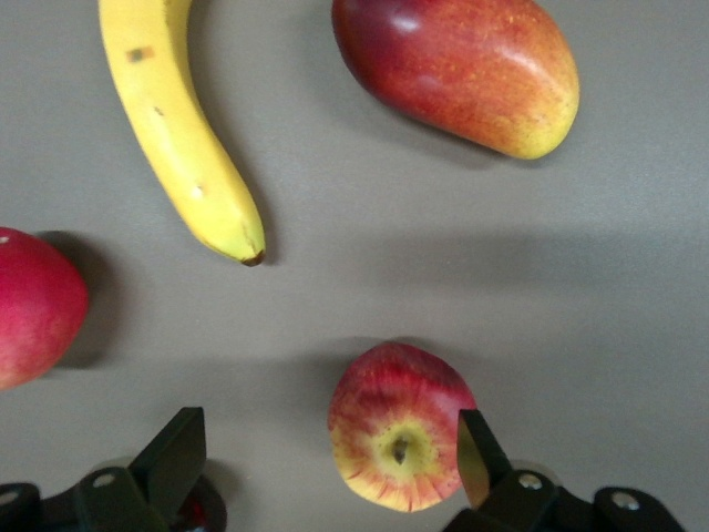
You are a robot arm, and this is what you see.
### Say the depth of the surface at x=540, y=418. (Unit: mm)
around 239 millimetres

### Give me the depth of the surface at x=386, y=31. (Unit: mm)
around 172 millimetres

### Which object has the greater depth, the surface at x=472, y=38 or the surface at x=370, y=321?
the surface at x=370, y=321

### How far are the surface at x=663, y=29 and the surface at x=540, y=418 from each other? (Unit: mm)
around 212 millimetres

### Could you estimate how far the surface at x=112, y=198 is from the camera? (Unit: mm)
around 239 millimetres

